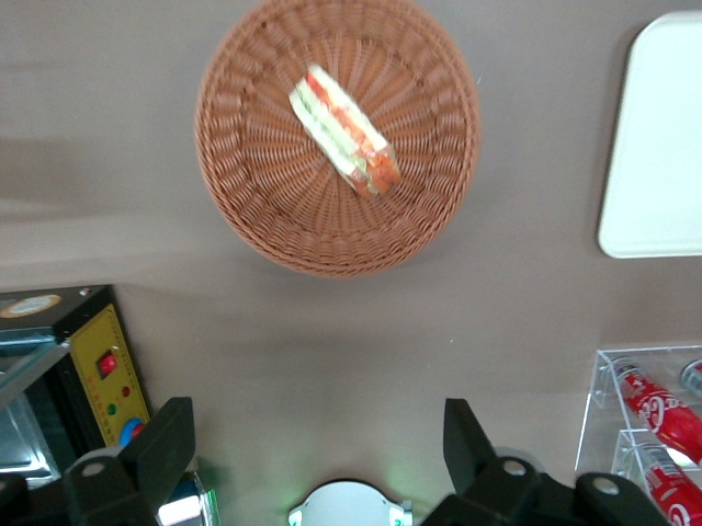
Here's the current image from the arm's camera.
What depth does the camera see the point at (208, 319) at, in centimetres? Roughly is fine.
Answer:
57
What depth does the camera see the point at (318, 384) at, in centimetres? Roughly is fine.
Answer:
61
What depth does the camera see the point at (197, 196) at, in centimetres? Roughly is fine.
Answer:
51
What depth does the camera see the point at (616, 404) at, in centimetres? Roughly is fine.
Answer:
61
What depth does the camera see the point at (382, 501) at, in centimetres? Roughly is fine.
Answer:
66
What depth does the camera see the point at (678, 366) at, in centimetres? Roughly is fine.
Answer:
59
